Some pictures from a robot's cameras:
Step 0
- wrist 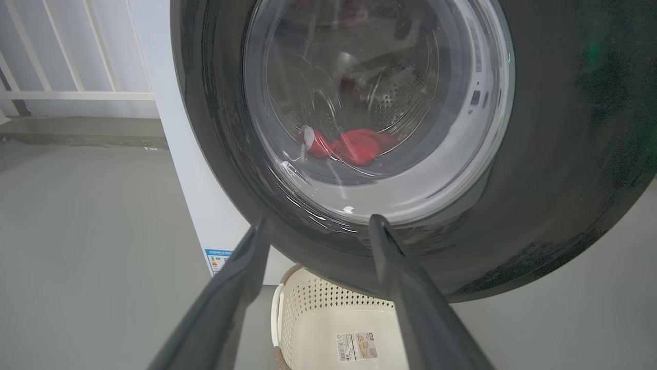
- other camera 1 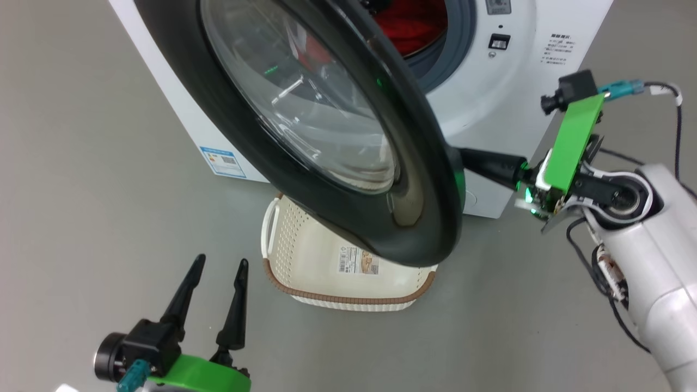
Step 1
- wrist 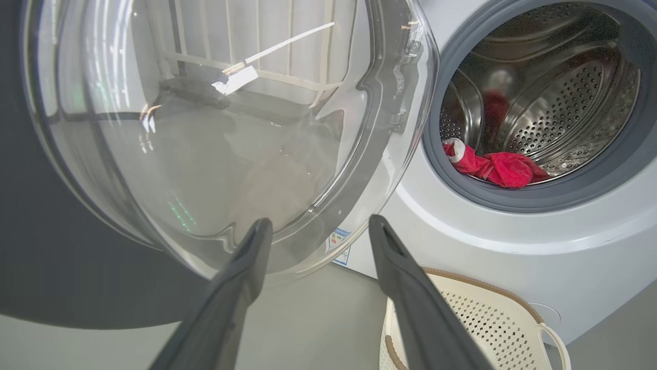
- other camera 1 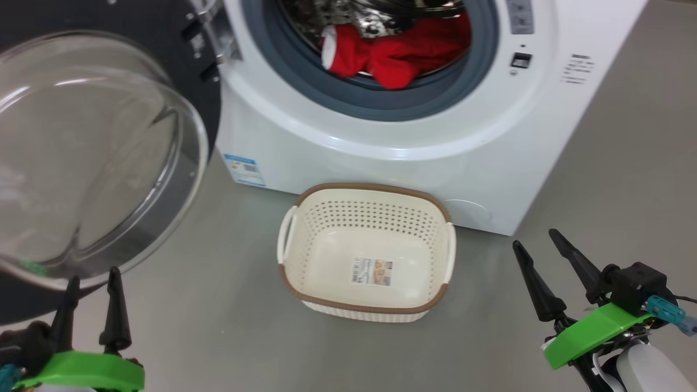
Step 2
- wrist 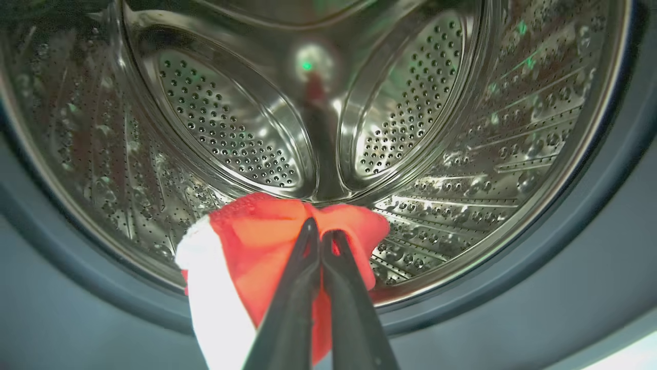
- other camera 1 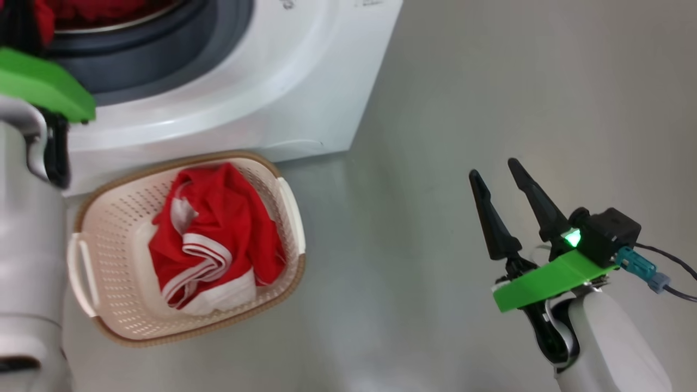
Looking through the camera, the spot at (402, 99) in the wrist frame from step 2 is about 38.2 cm away.
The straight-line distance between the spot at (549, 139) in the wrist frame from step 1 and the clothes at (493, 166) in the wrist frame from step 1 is 33.3 cm.
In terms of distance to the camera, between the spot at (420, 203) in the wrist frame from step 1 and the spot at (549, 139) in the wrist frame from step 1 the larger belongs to the spot at (549, 139) in the wrist frame from step 1.
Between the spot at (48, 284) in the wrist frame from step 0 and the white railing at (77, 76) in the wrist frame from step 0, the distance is 96.8 cm.
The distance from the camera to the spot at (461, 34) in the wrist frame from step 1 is 33.2 cm.
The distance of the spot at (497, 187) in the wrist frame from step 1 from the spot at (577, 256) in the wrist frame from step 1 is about 16.3 cm.
